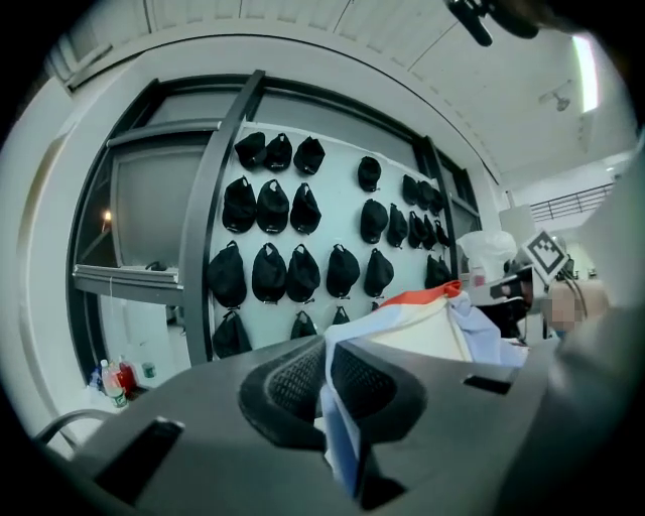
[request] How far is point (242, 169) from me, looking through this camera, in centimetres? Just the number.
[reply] 64.5
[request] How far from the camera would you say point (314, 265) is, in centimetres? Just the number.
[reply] 67.0
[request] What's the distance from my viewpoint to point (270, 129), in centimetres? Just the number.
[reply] 71.0
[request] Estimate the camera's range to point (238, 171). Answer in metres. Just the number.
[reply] 0.638
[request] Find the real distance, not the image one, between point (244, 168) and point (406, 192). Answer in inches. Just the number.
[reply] 41.7
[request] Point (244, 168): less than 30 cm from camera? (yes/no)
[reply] no
